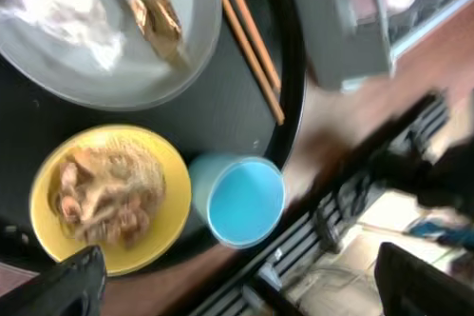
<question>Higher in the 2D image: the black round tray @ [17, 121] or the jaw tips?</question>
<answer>The black round tray @ [17, 121] is higher in the 2D image.</answer>
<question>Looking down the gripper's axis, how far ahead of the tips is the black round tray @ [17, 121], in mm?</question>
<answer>The black round tray @ [17, 121]: 153 mm.</answer>
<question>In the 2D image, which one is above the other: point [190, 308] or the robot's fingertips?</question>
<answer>The robot's fingertips appear above point [190, 308] in the 2D image.</answer>
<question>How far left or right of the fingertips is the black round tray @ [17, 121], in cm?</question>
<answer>Probably 17.6 cm left.</answer>
